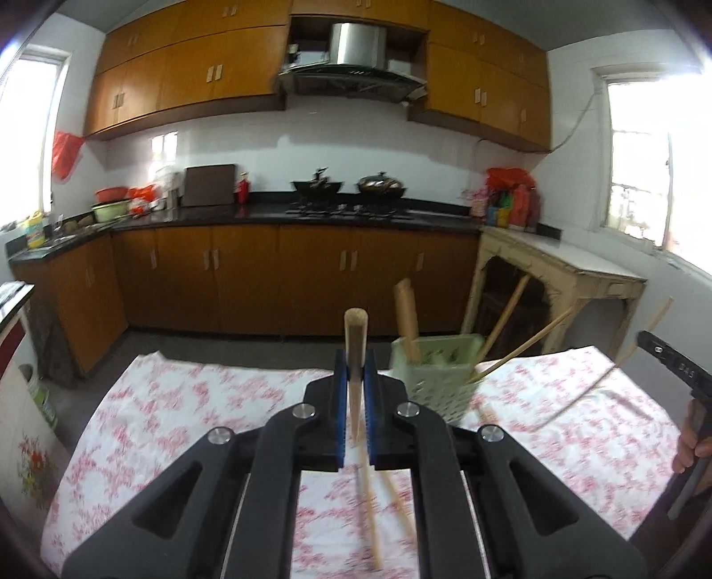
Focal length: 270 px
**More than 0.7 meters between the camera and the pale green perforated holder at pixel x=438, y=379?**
no

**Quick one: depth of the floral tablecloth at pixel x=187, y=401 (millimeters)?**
363 millimeters from the camera.

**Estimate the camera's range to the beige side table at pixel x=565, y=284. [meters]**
Estimated at 0.826 meters.

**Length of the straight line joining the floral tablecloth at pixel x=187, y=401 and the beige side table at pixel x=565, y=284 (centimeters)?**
120.2 centimeters

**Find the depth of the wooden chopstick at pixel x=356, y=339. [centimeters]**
It's 10.5 centimeters away.

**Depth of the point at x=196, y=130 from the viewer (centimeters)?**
About 151.2 centimeters.

